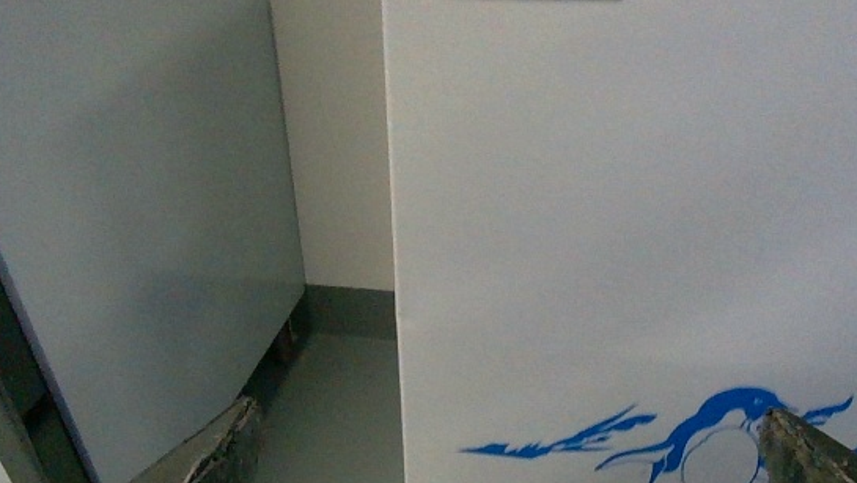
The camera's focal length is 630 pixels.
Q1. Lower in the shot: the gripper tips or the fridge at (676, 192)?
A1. the gripper tips

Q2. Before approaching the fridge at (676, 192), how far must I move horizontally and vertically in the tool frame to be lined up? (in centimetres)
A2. right: 9.2, down: 3.2

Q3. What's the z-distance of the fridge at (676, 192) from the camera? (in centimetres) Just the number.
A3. 28.2

